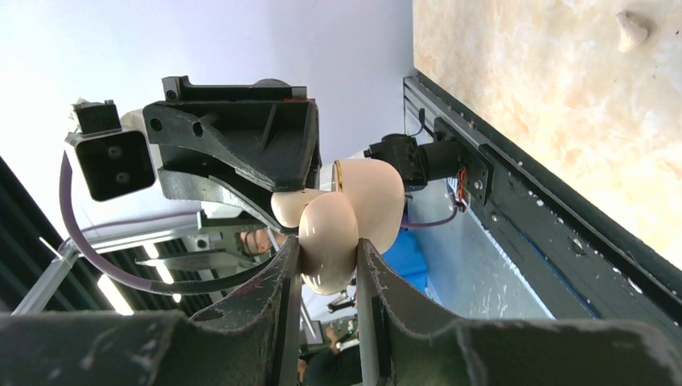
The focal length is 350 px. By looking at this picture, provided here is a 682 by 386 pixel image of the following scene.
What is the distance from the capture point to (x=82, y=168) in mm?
212

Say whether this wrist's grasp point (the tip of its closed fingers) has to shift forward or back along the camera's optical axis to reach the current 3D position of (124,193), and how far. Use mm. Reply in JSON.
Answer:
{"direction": "forward", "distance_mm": 84}

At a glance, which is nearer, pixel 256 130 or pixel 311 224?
pixel 311 224

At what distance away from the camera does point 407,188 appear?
0.546 meters

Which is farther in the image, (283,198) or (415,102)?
(415,102)

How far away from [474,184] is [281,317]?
1.643 ft

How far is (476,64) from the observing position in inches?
18.68

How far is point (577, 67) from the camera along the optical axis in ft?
0.996

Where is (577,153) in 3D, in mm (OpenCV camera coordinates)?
(221, -39, 322)

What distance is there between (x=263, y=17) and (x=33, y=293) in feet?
2.619

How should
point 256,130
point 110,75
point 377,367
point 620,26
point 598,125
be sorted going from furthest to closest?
point 110,75 → point 598,125 → point 620,26 → point 256,130 → point 377,367

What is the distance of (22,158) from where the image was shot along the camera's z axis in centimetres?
77.6

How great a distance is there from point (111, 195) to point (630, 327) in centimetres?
26.4

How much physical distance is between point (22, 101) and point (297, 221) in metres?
0.876

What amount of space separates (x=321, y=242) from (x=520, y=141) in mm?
366

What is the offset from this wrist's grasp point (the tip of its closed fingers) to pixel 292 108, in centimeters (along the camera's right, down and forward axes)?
(-2.4, -7.0, 5.0)

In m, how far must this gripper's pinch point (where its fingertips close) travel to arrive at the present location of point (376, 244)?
0.019

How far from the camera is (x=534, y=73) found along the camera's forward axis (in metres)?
0.360

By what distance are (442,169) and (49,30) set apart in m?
0.770

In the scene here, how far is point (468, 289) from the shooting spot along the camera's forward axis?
65.4 cm

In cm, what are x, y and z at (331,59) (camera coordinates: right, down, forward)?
(-2.1, -29.9, 76.0)

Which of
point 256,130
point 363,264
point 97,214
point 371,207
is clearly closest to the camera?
point 363,264

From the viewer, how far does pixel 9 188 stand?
187.4cm

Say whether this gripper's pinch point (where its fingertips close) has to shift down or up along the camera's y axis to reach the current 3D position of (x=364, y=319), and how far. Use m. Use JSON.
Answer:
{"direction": "down", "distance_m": 0.019}

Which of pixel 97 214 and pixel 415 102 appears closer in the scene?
pixel 415 102

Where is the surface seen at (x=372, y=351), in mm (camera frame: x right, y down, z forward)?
(8, 40, 89)

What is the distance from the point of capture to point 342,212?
0.128 m
